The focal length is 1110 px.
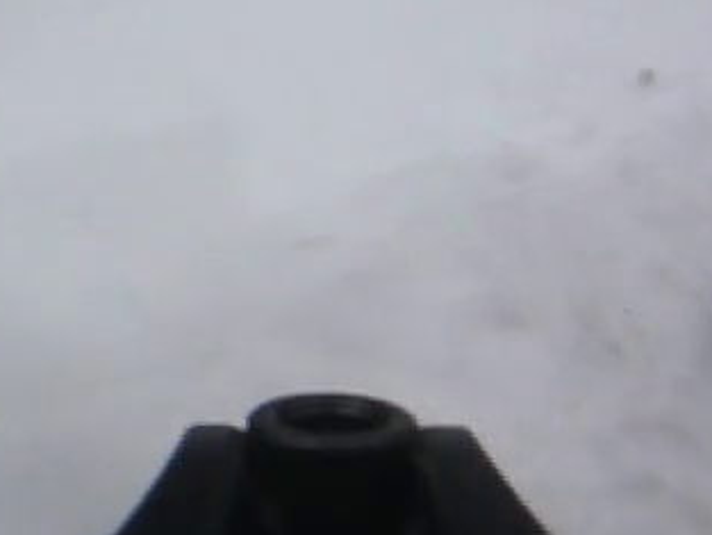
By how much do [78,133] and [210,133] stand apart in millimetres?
55

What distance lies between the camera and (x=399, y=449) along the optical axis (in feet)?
0.353

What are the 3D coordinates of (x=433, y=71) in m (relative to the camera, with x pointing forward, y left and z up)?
(0.421, -0.029, 0.074)

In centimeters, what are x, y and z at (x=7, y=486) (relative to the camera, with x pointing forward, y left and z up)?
(30.6, 9.5, -5.9)

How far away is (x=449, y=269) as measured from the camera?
34.0cm

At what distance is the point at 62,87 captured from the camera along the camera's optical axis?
45.5 cm

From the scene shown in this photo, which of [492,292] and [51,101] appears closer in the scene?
[492,292]

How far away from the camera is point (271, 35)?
1.507ft

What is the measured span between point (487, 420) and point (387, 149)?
0.412 ft

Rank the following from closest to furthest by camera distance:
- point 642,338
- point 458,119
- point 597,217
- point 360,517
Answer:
1. point 360,517
2. point 642,338
3. point 597,217
4. point 458,119

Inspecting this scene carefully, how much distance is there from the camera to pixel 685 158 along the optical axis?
1.183 feet

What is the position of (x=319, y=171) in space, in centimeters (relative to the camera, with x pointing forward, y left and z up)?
(38.6, 1.3, 3.3)

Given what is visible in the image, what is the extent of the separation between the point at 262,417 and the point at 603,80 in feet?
1.027

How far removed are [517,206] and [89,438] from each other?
149mm

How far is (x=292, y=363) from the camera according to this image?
0.322 metres

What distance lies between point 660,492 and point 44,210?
0.232m

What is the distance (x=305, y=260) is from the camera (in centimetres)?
35.4

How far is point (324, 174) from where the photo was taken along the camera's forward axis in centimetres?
38.5

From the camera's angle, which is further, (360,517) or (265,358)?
(265,358)

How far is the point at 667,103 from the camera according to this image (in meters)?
0.383

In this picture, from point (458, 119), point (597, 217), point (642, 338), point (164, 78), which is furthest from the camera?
point (164, 78)

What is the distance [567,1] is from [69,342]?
9.35 inches

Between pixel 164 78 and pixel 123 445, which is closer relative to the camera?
pixel 123 445
